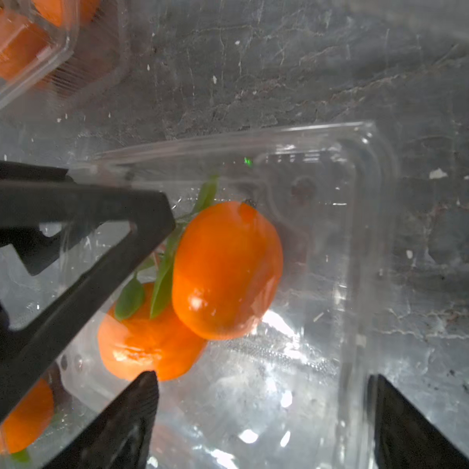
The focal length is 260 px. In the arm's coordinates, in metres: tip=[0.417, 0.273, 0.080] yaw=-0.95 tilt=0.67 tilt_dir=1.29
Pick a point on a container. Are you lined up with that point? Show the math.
Container: pixel (266, 404)
Going straight down, the gripper lands at: (314, 334)
Error right in the picture ~ -0.033 m
Error up in the picture ~ -0.046 m
Picture right, in the arm's axes = (cos(yaw), sin(yaw)) = (cos(-0.95), sin(-0.95)) = (0.582, -0.813)
Picture up, in the arm's axes = (-sin(yaw), cos(yaw)) = (0.813, 0.582)
Move = error right * picture right + error up * picture up = -0.033 * (0.582, -0.813) + (-0.046) * (0.813, 0.582) = (-0.057, 0.000) m
Goal = tip + move = (0.417, 0.273) + (-0.057, 0.000) = (0.360, 0.273) m
Distance to move = sqrt((-0.057)**2 + 0.000**2) = 0.057 m
Lined up (within 0.02 m)? 0.057 >= 0.02, so no
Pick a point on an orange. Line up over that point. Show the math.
Orange: pixel (227, 306)
Going straight down, the gripper lands at: (314, 334)
Error right in the picture ~ -0.020 m
Error up in the picture ~ 0.024 m
Picture right, in the arm's axes = (cos(yaw), sin(yaw)) = (cos(-0.95), sin(-0.95)) = (0.582, -0.813)
Picture up, in the arm's axes = (-sin(yaw), cos(yaw)) = (0.813, 0.582)
Move = error right * picture right + error up * picture up = -0.020 * (0.582, -0.813) + 0.024 * (0.813, 0.582) = (0.008, 0.030) m
Goal = tip + move = (0.417, 0.273) + (0.008, 0.030) = (0.425, 0.303) m
Distance to move = sqrt(0.008**2 + 0.030**2) = 0.031 m
Lined up before moving (within 0.02 m)? 0.031 >= 0.02, so no
